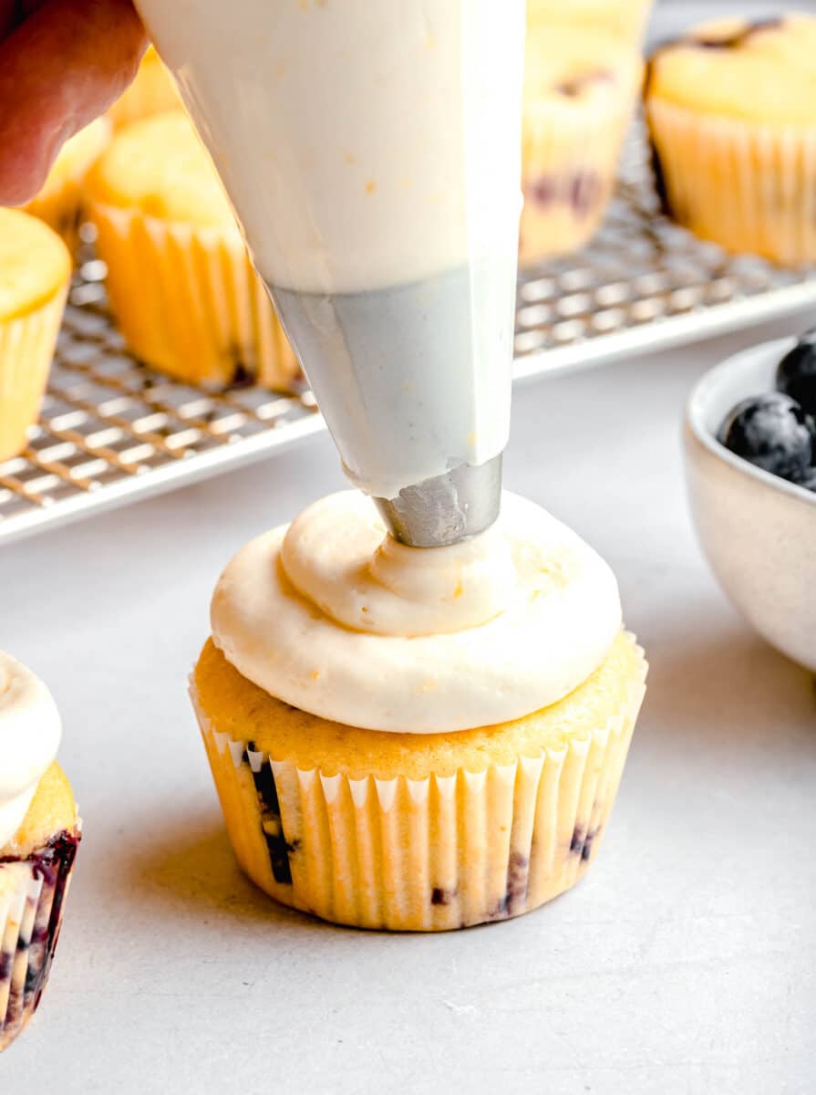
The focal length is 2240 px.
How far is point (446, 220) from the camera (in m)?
0.283
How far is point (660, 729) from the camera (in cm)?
39.8
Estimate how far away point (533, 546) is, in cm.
35.5
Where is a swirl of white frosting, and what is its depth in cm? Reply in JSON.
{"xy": [415, 619], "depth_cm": 33.7}
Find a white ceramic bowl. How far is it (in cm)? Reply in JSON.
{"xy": [753, 513], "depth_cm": 38.1}
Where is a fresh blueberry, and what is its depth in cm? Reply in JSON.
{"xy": [771, 434], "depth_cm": 39.0}
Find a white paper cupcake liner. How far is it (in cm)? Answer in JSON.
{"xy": [422, 829], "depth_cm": 34.0}
